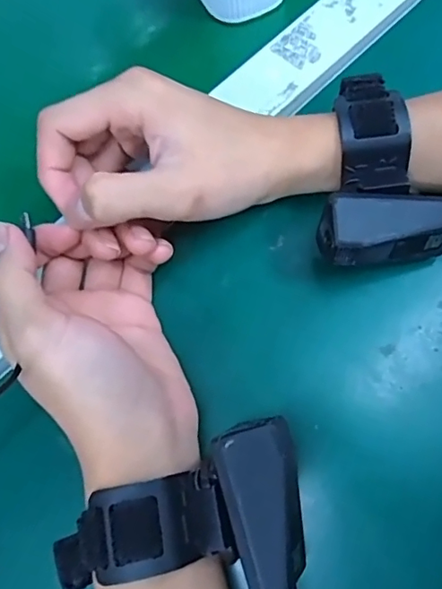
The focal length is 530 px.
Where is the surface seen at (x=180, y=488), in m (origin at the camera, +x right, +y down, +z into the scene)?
(-0.016, 0.080, 0.216)

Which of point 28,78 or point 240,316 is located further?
point 28,78

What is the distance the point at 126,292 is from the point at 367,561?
0.589 feet

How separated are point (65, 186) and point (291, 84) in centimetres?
15.2

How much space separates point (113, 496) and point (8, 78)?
619 mm

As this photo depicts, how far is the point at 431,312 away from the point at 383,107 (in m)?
0.109

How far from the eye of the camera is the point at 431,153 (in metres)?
0.258

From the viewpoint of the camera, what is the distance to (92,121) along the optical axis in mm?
242

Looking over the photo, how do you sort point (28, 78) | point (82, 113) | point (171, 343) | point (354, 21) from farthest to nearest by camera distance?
1. point (28, 78)
2. point (354, 21)
3. point (171, 343)
4. point (82, 113)

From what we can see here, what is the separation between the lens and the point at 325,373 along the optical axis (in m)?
0.273

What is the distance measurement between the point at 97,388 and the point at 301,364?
11.0 centimetres

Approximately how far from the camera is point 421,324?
0.273 m

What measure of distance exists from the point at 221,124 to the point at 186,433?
0.468 feet

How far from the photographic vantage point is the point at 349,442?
10.37 inches

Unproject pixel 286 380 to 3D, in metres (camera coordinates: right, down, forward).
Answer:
(0.035, 0.046, 0.274)

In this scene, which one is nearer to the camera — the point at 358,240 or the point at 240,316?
the point at 358,240

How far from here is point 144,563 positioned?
0.198m

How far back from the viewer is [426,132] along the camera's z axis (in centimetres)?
25.3

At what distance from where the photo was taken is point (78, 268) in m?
0.276

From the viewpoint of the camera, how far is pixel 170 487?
0.214m

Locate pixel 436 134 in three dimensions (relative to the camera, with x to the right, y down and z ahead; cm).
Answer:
(10.6, -7.9, 25.2)

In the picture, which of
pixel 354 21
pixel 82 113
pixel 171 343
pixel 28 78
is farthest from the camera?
pixel 28 78
